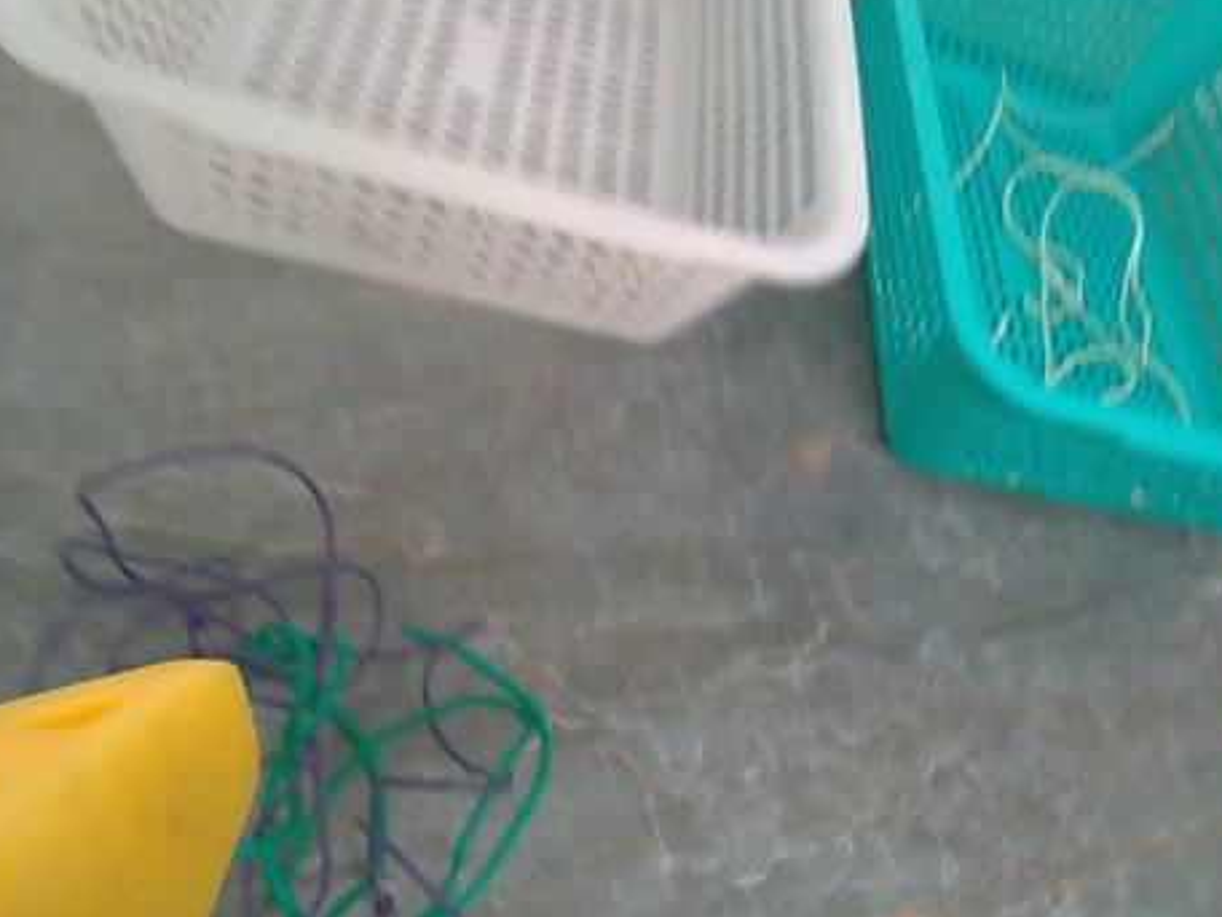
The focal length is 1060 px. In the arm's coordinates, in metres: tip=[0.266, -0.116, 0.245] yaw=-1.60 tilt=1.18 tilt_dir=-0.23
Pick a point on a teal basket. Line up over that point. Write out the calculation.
Teal basket: at (1148, 446)
Spot straight below the gripper: below the image
Offset right in the image ≈ 0.204 m
Offset up in the image ≈ 0.156 m
Image right, in the arm's axes = (cos(yaw), sin(yaw)) = (cos(-1.60), sin(-1.60)) = (-0.029, -1.000)
Image up, in the arm's axes = (-sin(yaw), cos(yaw)) = (1.000, -0.029)
Move = offset right · image right + offset up · image up = 0.204 · (-0.029, -1.000) + 0.156 · (1.000, -0.029) = (0.150, -0.209) m
Target = tip + move = (0.266, -0.116) + (0.150, -0.209) = (0.416, -0.325) m
Length of the move = √(0.150² + (-0.209)²) = 0.257 m
Lined up before the move (within 0.02 m)? 0.257 ≥ 0.02, so no
